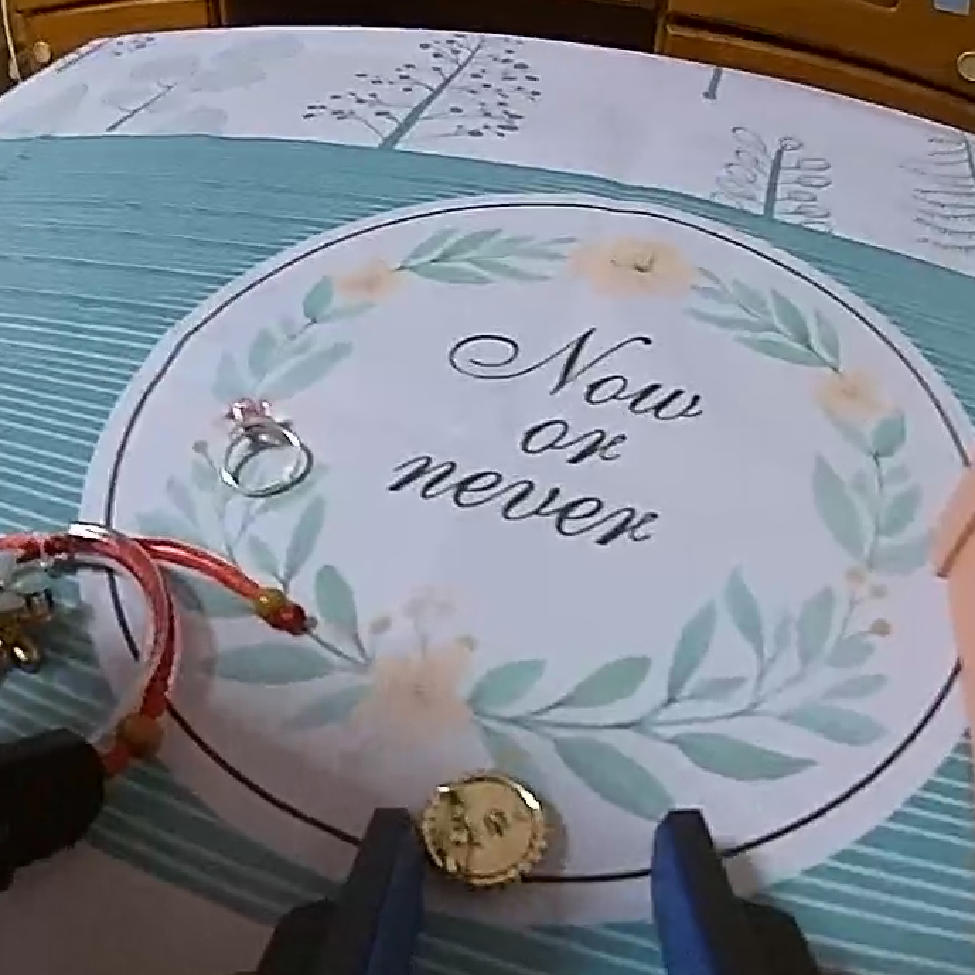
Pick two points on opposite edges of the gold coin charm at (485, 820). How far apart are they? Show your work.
Physical span ≈ 1.8 cm
Edges: (471, 776), (507, 887)
Span in pixels = √((507 - 471)² + (887 - 776)²) = 117 px
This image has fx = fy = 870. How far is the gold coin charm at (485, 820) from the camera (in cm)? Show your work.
Depth = focal length · physical span / span in pixels = 870 · 1.8 / 117 = 13.4 cm
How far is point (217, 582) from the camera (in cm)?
15.7
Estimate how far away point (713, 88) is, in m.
0.301
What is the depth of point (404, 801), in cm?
13.4
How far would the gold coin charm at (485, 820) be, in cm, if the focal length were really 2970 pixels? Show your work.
Depth = focal length · physical span / span in pixels = 2970 · 1.8 / 117 = 45.7 cm
